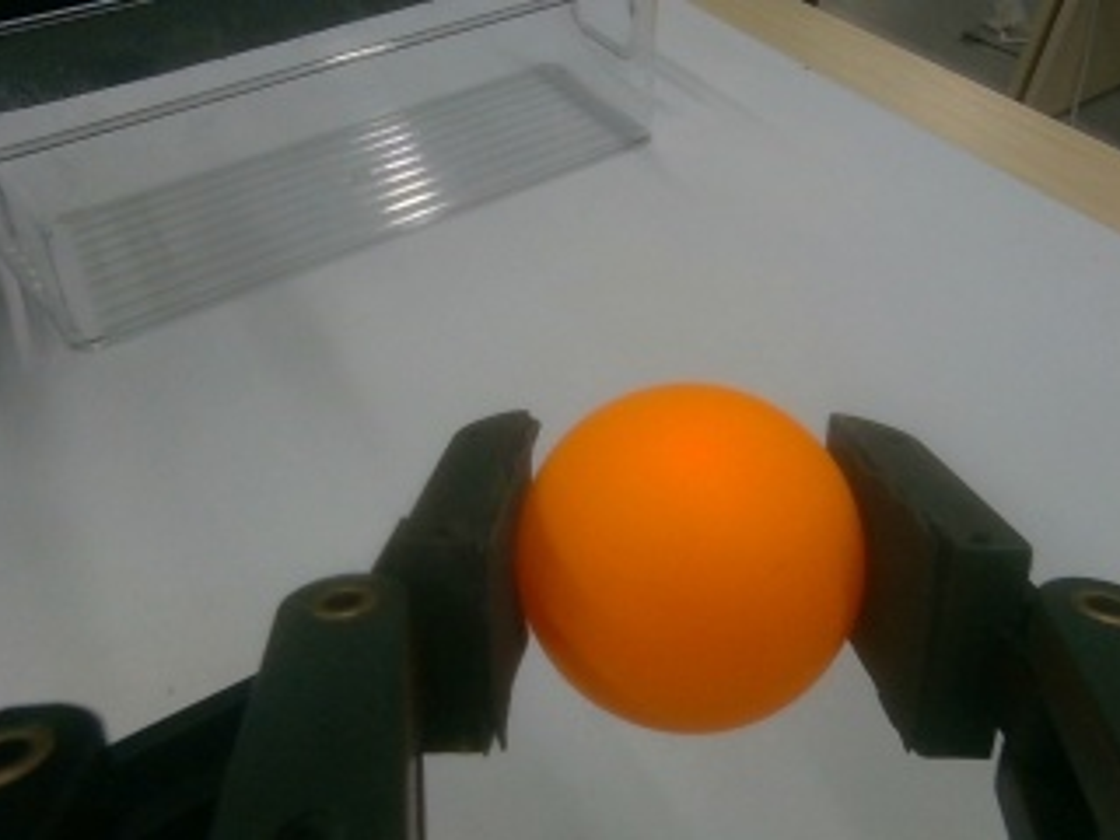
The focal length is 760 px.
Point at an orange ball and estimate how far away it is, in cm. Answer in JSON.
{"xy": [687, 537], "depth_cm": 7.1}
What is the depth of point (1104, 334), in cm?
26.7
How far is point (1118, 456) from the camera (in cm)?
23.2
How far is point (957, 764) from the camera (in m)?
0.18
